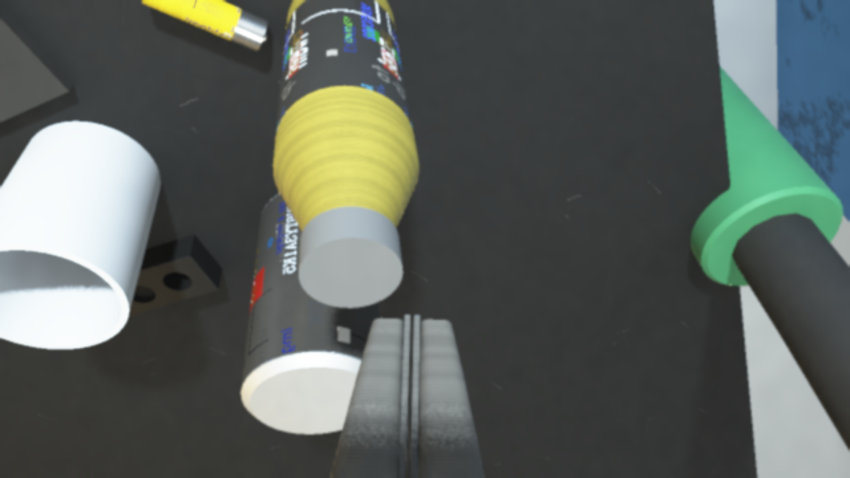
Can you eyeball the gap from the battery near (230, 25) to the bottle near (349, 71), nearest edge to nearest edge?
0.008 metres.
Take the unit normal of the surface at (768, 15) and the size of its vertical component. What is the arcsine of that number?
90 deg.
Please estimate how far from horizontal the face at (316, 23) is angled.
90 deg.
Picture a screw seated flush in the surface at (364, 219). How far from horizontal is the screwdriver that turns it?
0 deg.
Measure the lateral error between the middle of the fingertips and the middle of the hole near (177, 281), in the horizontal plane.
0.216 metres.
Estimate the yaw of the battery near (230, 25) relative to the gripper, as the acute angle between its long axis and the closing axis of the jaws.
28 deg.
